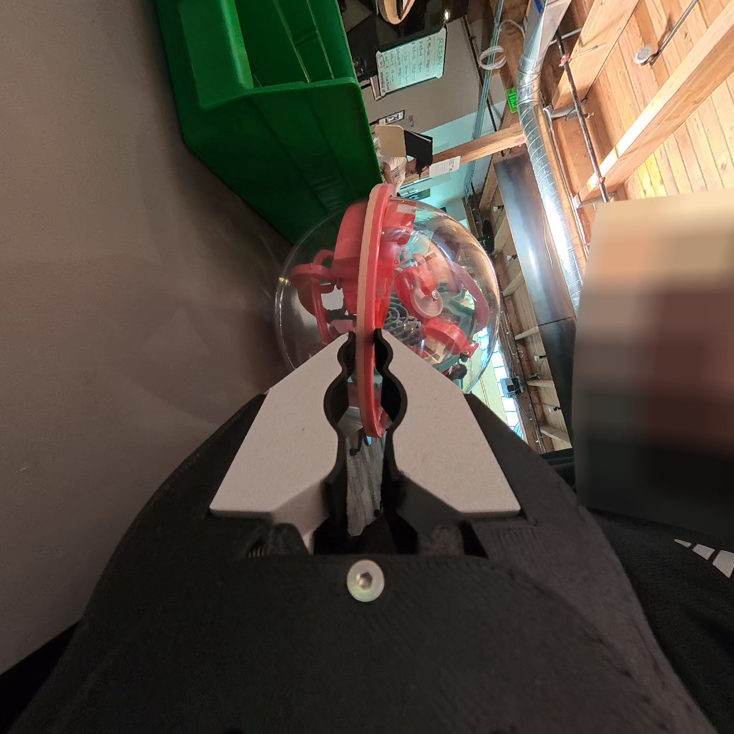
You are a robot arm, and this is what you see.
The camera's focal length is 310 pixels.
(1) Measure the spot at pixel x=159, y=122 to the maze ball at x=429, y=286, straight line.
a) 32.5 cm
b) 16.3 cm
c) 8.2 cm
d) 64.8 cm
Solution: b
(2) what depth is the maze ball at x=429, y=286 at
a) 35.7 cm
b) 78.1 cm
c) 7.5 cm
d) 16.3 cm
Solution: d
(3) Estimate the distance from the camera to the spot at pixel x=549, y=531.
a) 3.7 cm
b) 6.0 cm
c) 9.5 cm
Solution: b
